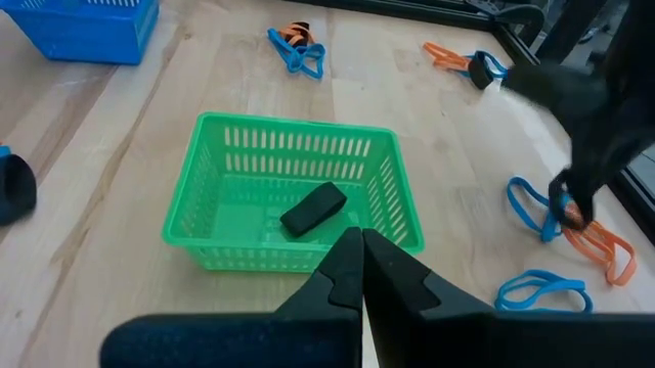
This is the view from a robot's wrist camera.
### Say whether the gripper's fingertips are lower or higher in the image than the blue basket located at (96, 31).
Lower

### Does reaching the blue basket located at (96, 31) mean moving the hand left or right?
Left

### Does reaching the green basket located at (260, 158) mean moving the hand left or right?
Left

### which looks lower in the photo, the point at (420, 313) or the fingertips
The point at (420, 313)

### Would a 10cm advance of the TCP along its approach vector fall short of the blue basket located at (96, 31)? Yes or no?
Yes

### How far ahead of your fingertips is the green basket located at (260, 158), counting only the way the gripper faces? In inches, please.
6.6in

